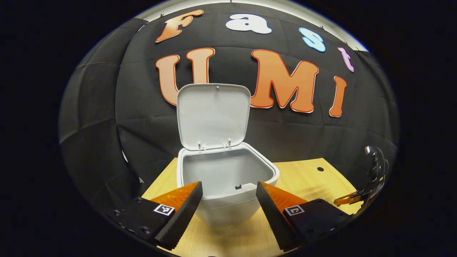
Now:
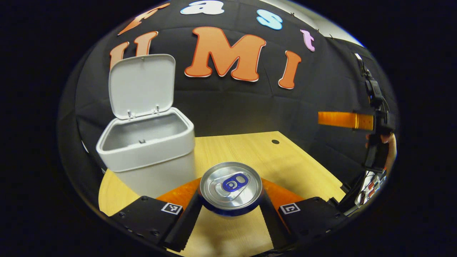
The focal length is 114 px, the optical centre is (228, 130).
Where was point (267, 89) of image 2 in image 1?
[320, 119]
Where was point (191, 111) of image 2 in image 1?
[250, 139]
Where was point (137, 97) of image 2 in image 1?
[208, 129]
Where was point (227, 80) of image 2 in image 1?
[286, 111]
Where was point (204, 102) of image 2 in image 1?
[264, 132]
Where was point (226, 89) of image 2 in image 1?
[285, 120]
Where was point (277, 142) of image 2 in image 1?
[322, 169]
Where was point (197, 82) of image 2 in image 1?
[259, 113]
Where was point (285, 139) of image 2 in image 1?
[329, 167]
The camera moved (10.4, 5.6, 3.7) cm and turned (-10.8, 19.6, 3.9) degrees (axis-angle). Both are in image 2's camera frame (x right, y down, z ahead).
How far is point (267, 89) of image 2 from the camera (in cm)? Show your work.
Match in image 1: (320, 119)
Lens distortion: too large to triangulate
Estimated depth ≈ 58.9 cm
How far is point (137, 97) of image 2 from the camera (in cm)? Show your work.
Match in image 1: (208, 129)
Lens distortion: too large to triangulate
Estimated depth ≈ 23.8 cm
